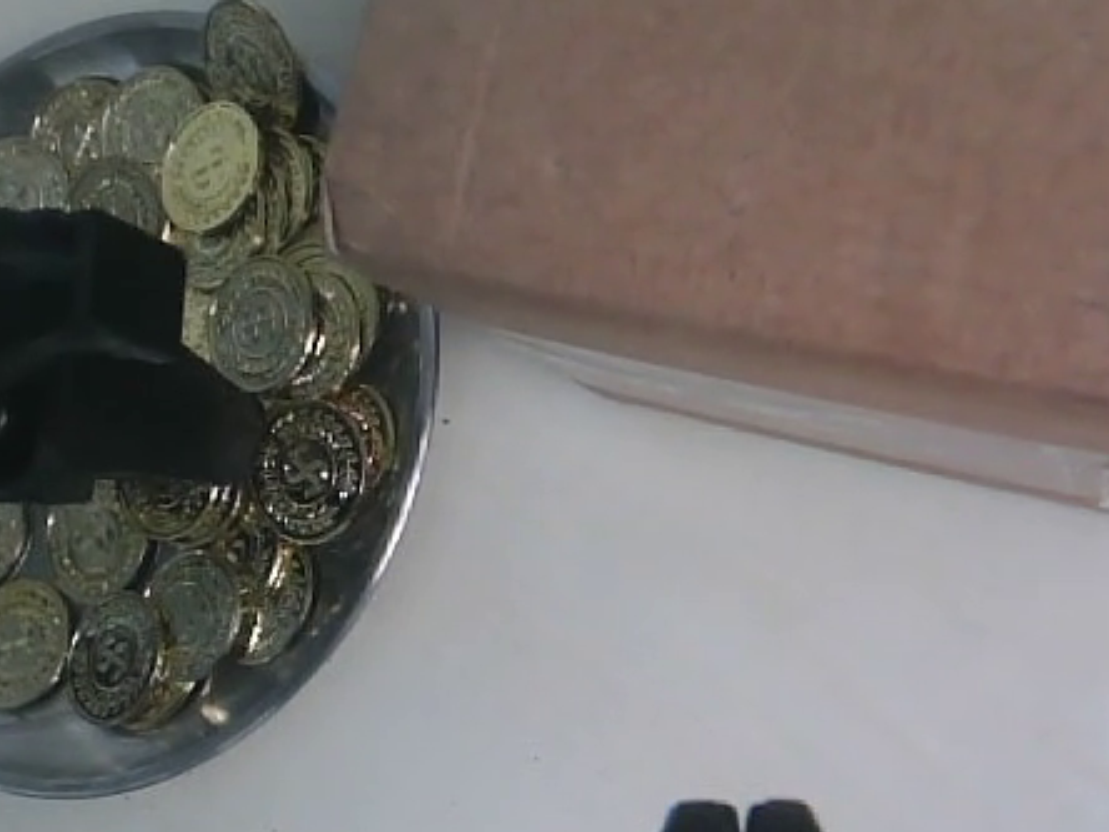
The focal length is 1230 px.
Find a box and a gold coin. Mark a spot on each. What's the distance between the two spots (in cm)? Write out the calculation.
Box: pixel (980, 238), depth ~ 15.3 cm
Gold coin: pixel (216, 156), depth ~ 31.7 cm
Gap in the image plane ~ 17.4 cm
Depth gap = 31.7 - 15.3 = 16.4 cm
Straight-line distance = sqrt(gap in the image plane**2 + depth gap**2) = sqrt(17.4**2 + 16.4**2) = 23.9 cm
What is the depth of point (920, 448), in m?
0.224
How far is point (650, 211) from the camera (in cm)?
16.8
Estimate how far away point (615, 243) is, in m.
0.170
